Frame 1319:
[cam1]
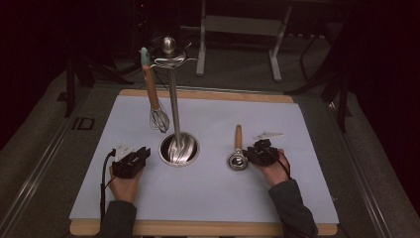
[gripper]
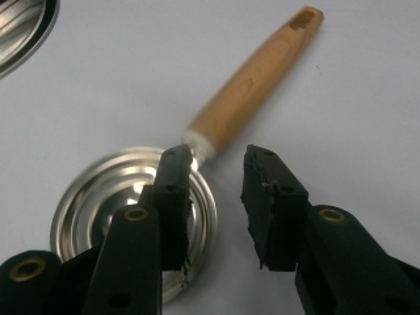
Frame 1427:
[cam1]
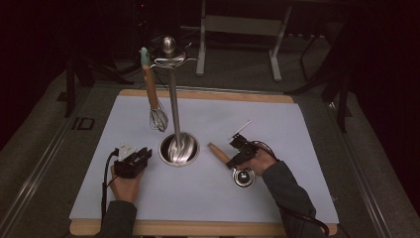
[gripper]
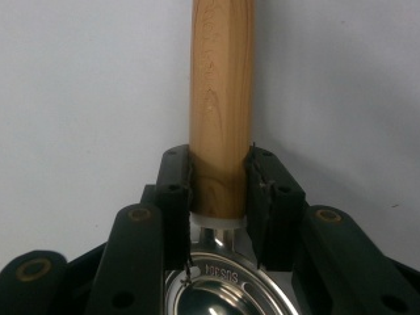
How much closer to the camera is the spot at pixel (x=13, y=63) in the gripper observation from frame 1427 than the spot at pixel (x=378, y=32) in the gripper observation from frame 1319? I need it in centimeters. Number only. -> 5.0
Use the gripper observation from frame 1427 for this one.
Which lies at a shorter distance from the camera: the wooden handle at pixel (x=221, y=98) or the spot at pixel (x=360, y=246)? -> spot at pixel (x=360, y=246)
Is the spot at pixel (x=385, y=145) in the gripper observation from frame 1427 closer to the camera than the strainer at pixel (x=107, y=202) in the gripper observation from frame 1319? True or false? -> true
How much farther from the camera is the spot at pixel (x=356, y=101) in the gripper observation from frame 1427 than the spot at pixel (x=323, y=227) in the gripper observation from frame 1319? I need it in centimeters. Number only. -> 4.3
